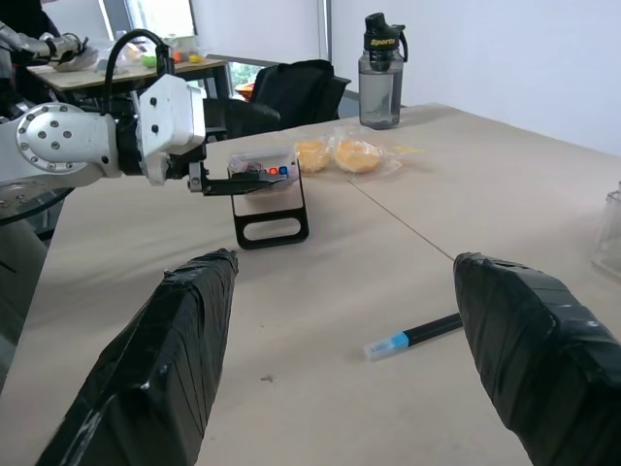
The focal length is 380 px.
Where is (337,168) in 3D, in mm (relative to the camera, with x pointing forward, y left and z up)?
(559, -44, 95)

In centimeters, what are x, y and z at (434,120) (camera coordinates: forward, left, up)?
(73.4, -24.5, 21.8)

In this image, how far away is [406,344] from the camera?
26.3 cm

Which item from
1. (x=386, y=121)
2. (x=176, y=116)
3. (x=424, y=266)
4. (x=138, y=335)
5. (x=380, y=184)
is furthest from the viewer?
(x=386, y=121)

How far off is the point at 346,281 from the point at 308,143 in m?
0.279

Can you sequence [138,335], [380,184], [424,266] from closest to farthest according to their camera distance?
[138,335] < [424,266] < [380,184]

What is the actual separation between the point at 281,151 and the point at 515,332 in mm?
370

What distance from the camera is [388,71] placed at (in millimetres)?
673

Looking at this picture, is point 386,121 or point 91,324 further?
point 386,121

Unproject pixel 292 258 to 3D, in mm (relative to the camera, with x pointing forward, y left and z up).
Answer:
(381, 14, -24)

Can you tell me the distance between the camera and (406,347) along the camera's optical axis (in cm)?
26.5

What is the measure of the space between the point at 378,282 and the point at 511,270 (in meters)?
0.262

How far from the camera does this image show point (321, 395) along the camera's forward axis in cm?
24.6

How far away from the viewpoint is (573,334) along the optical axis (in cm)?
6.1

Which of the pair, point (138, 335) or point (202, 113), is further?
point (202, 113)

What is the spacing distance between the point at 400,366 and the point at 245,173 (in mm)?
221

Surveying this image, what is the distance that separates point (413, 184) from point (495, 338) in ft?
1.472

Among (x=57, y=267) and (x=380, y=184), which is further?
(x=380, y=184)

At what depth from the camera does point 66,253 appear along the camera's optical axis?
0.413m

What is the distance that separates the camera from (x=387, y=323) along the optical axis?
0.293m

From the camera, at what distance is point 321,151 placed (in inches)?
21.51

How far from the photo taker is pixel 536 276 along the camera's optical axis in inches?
3.00

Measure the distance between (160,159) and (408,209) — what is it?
0.933 feet
